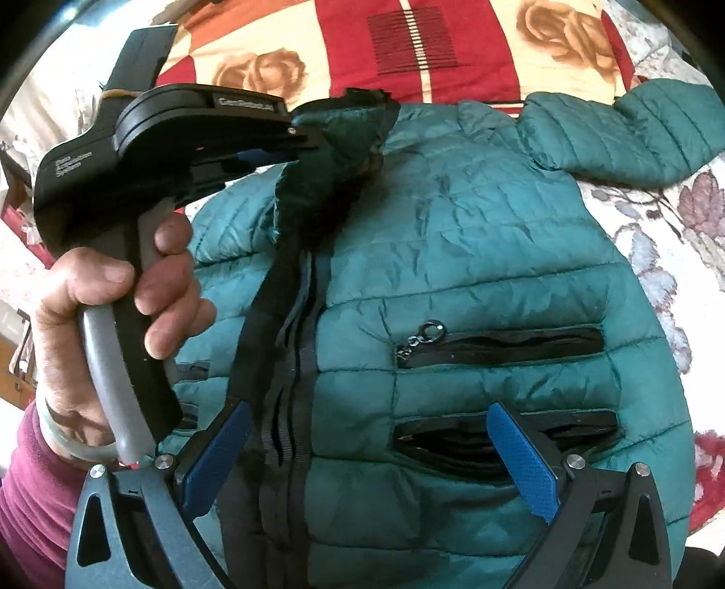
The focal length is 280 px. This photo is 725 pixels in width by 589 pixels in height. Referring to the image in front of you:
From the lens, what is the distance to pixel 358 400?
14.2 cm

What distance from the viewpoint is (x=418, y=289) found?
0.159 m

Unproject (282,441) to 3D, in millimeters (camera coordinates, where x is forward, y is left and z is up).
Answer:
(147, 47, -69)

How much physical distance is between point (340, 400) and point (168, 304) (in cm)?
9.8

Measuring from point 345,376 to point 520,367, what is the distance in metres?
0.091

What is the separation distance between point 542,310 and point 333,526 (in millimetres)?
153

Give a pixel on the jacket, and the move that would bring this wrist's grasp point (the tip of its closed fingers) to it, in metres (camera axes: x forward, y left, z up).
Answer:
[476,227], offset (0.035, -0.071, 0.097)

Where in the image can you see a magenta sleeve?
[27,499]

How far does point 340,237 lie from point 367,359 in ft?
0.355

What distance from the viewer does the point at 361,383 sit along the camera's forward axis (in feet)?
0.478

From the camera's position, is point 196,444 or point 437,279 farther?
point 437,279

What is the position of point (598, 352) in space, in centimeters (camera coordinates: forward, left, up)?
(10.1, -11.4, -1.5)

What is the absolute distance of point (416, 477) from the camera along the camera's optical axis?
11.3 centimetres

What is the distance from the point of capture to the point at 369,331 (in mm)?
159

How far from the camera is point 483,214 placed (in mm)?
168

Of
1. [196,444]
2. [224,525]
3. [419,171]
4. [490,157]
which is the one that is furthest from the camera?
[419,171]

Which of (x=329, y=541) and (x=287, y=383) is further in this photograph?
(x=287, y=383)

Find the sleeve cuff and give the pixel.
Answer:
(711, 113)

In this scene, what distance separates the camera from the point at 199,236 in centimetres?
28.7

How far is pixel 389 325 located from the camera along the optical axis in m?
0.156
